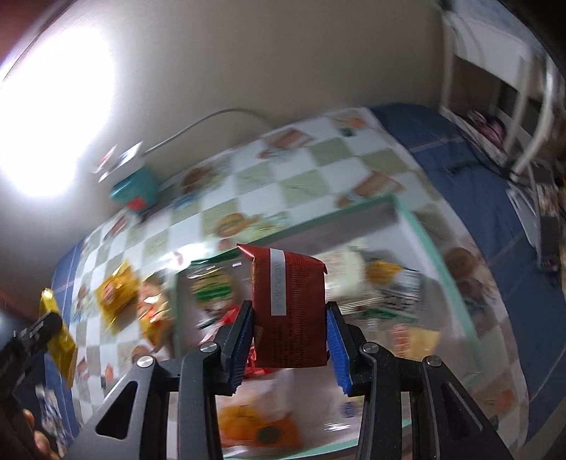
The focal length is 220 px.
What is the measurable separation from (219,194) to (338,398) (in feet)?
1.101

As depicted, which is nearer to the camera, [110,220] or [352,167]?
[352,167]

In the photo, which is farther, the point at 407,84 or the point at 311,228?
the point at 407,84

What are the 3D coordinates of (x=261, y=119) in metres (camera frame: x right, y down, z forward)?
(-0.051, -0.256, 0.373)

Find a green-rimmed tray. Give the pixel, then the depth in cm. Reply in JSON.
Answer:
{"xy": [421, 233], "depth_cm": 20.5}

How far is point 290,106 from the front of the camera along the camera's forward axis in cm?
36.4

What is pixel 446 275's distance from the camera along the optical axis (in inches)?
6.92

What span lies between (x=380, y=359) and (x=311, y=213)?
231 millimetres

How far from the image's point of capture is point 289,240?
25.5 centimetres

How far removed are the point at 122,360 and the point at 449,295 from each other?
0.454m

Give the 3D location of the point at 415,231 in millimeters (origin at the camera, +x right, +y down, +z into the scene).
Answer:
(146, -20, 216)

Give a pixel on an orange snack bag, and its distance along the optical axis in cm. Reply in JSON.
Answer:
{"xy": [155, 315], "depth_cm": 21.9}

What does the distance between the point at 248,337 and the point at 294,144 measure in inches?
13.62

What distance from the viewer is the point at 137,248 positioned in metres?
0.343

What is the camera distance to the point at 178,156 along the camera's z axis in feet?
1.269

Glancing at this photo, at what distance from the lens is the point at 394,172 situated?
0.925 feet

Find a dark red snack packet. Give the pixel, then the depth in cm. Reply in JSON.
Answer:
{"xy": [288, 307], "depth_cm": 10.8}

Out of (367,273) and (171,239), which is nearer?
(367,273)

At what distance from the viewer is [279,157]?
13.87 inches

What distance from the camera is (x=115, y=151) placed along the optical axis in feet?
0.922
